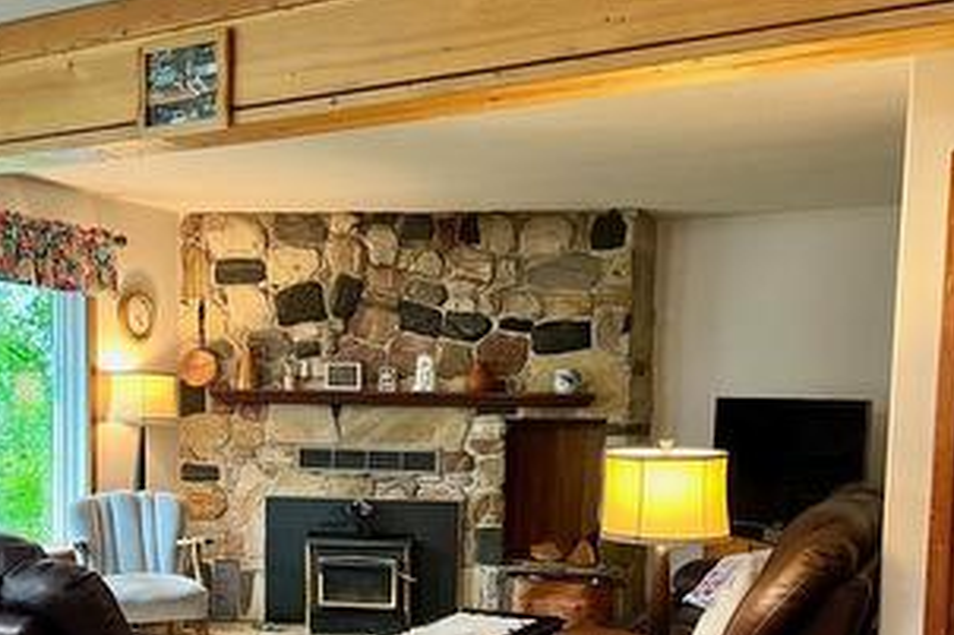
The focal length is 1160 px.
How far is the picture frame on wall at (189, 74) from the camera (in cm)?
299.8
